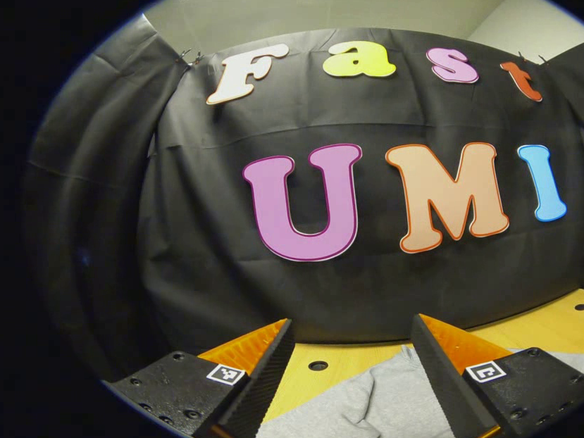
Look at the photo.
Would the point at (232, 72) be farther from the viewpoint than the point at (399, 236)?
a. No
b. Yes
b. Yes

What's the spatial distance between the point at (399, 236) and the point at (475, 106)?
a. 130.9 centimetres
b. 194.6 centimetres
c. 59.2 centimetres
d. 88.0 centimetres
c. 59.2 centimetres

Checking: how far is the point at (232, 72) from the point at (203, 216)?
a. 38.5 centimetres
b. 62.7 centimetres
b. 62.7 centimetres

Give the depth of the point at (356, 233) relative to the camera.
a. 34.8 centimetres
b. 52.2 centimetres
c. 23.2 centimetres
b. 52.2 centimetres

please estimate depth for the point at (475, 106)
a. 74.7 centimetres
b. 48.0 centimetres
b. 48.0 centimetres

Depth to the point at (203, 216), please.
a. 131.9 centimetres
b. 29.9 centimetres
c. 62.8 centimetres
c. 62.8 centimetres

what's the real distance the point at (464, 120) to the point at (356, 233)
a. 23.2 centimetres
b. 35.4 centimetres
c. 54.0 centimetres
c. 54.0 centimetres

